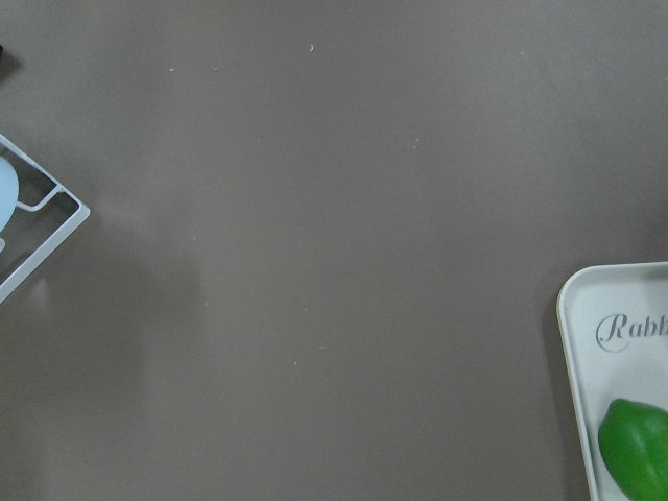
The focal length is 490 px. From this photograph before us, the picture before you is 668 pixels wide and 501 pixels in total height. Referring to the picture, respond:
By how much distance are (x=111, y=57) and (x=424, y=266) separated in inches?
12.15

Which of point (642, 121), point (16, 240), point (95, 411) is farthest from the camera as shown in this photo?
point (642, 121)

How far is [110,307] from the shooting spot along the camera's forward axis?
0.351 m

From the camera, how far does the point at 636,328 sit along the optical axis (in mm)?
355

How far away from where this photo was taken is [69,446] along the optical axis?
327 mm

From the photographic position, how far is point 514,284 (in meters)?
0.362

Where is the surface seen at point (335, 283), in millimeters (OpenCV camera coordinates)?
(1, 22, 359)

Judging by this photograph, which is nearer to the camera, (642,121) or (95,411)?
(95,411)

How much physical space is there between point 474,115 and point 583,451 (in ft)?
0.863

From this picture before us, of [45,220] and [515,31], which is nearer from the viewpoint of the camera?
[45,220]

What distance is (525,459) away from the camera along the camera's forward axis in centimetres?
33.2

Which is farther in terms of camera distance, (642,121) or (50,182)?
(642,121)

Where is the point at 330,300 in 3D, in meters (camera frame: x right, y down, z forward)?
(-0.003, 0.034, 0.356)

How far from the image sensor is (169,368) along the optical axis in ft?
1.120

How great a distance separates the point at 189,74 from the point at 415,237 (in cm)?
22.9

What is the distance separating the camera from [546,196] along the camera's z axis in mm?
381

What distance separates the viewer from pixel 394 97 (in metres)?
0.400

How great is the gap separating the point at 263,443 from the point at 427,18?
368mm

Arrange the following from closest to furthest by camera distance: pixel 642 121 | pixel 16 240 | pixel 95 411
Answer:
pixel 95 411
pixel 16 240
pixel 642 121

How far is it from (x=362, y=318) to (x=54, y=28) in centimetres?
35.5

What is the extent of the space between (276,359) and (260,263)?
0.071 metres

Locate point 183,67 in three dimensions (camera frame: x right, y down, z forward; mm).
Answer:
(-125, -154, 402)

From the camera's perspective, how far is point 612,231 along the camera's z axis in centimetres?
37.5
